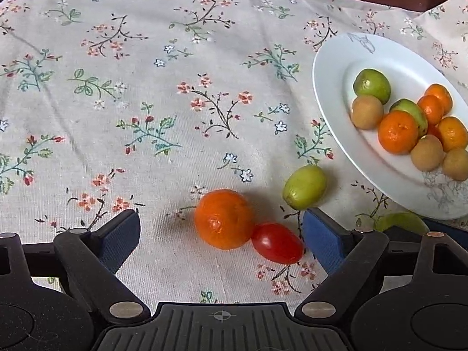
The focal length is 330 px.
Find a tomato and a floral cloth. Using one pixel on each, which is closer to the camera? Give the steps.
Tomato: pixel (272, 239), depth ≈ 16.9 cm
Floral cloth: pixel (94, 104), depth ≈ 21.5 cm
Compare the depths: 16.9 < 21.5
Answer: tomato
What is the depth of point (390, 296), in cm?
6.0
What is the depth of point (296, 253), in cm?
17.0
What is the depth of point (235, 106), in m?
0.236
